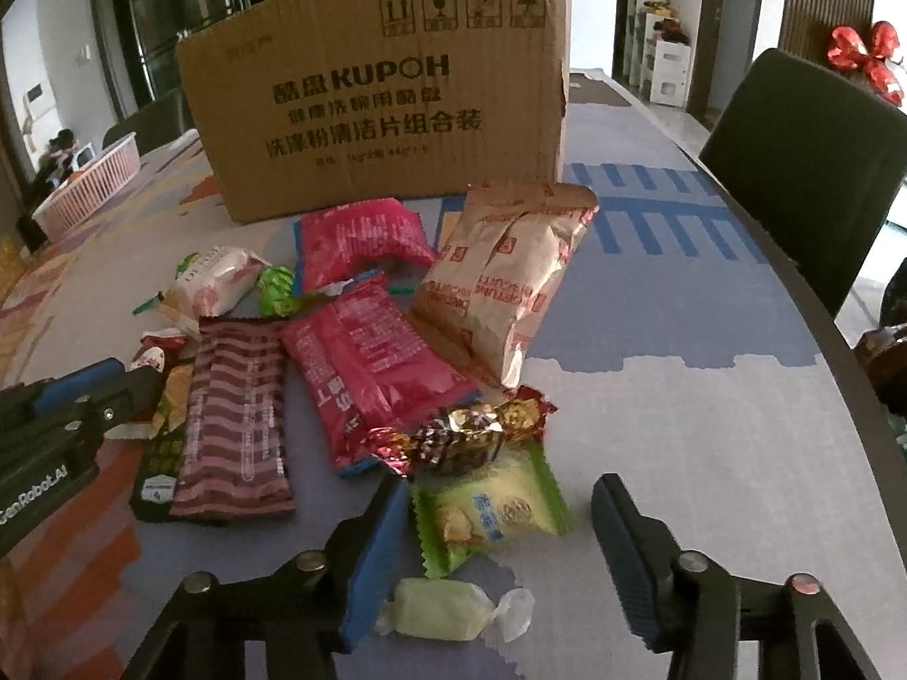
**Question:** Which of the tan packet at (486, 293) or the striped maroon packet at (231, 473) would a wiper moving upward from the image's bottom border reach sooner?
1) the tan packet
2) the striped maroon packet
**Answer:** 2)

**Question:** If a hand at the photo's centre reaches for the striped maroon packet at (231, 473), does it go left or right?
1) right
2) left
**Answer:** 2)

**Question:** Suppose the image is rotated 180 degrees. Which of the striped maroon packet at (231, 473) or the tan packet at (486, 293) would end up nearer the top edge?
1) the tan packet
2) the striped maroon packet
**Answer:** 2)

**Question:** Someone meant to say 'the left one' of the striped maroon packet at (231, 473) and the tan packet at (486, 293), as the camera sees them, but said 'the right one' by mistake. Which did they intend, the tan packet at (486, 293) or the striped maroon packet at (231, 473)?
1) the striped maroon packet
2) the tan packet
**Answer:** 1)

